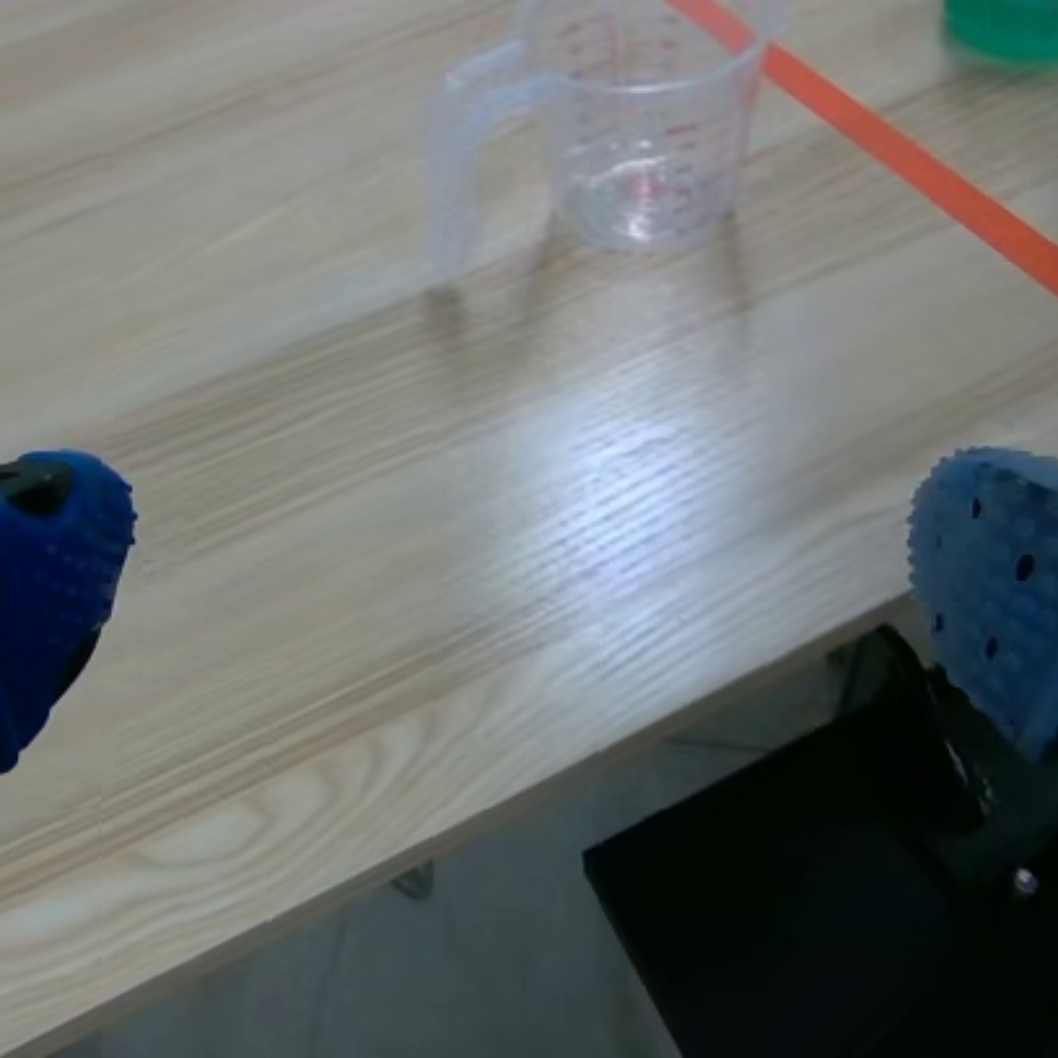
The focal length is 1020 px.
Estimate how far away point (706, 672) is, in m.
0.30
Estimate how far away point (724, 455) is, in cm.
34.7
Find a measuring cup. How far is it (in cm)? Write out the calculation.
Location: (636, 97)
Endpoints: (434, 115), (750, 115)
Size in the image = 750 - 434 = 316 px
Physical size ≈ 11.4 cm
Distance from the camera = focal length · physical size / size in the image = 1020 · 11.4 / 316 = 36.8 cm
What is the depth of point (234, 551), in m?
0.35
